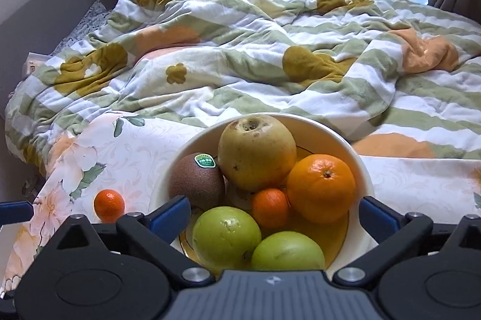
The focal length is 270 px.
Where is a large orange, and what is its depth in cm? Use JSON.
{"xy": [321, 184], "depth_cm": 19.8}
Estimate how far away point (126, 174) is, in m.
0.290
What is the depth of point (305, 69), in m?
0.615
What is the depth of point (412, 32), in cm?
67.3
